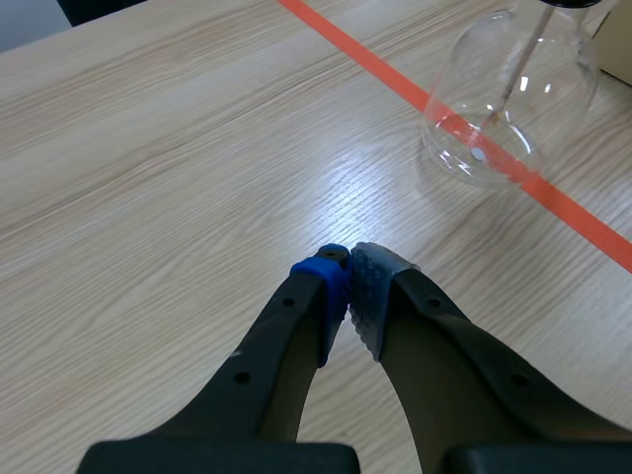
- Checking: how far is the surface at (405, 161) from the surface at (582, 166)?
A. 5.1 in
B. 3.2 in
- A
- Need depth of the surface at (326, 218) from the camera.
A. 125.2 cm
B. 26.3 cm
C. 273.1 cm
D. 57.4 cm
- B
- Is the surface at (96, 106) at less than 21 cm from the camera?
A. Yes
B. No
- B
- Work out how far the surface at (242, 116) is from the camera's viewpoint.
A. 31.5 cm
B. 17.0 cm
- A
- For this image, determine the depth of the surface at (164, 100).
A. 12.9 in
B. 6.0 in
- A
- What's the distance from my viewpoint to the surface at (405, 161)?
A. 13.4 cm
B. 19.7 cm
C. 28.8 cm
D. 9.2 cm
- C
